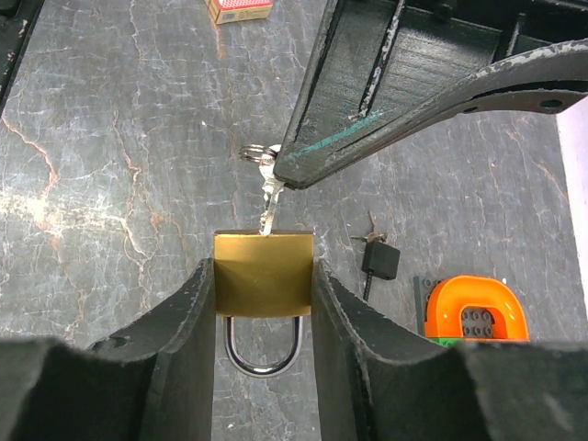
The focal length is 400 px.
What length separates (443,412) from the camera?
0.043 metres

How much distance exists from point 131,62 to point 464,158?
1.356ft

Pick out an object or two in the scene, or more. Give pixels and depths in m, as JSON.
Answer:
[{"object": "key", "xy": [269, 204], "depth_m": 0.150}, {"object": "counter", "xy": [112, 184], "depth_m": 0.327}, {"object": "brass padlock", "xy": [264, 263], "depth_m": 0.143}]

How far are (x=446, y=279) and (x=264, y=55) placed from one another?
312 millimetres

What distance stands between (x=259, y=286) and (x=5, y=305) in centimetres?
23.6

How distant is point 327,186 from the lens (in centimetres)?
42.2

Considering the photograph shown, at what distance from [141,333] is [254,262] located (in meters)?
0.067

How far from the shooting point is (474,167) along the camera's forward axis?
53.1 cm

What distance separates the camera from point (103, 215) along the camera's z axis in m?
0.317

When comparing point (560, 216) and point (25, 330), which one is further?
point (560, 216)

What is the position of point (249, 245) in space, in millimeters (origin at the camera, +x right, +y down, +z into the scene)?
(-16, 9, 142)

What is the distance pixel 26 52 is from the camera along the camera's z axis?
1.066 feet

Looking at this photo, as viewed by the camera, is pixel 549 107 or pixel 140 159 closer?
pixel 549 107

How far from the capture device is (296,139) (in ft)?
0.471

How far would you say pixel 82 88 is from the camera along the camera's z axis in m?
0.337

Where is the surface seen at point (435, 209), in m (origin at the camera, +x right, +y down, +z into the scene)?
(0.166, -0.012, 0.479)

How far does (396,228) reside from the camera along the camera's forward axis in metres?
0.446

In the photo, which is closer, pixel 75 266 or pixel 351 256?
pixel 75 266
